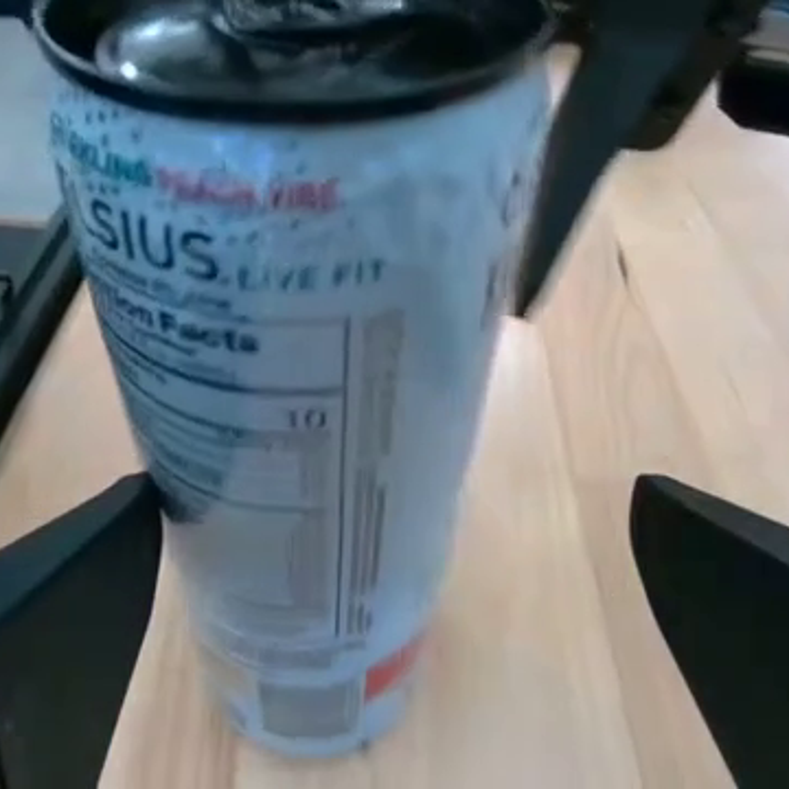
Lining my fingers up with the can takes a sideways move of 0.5 inches left.
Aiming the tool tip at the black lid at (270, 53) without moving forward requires 0.6 inches left and 2.4 inches up.
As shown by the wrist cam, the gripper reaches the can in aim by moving up.
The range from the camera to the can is 2.5 inches.
